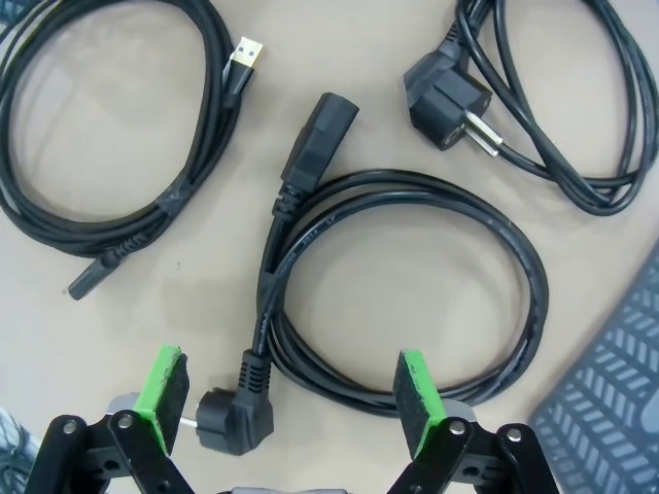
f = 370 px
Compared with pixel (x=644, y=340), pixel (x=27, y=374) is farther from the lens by 39 mm.
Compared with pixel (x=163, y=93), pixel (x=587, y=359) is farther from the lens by 35 mm.
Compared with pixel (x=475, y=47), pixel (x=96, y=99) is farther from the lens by 26 mm.
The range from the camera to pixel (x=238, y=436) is 179 mm.
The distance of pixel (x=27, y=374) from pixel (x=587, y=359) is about 402 mm.
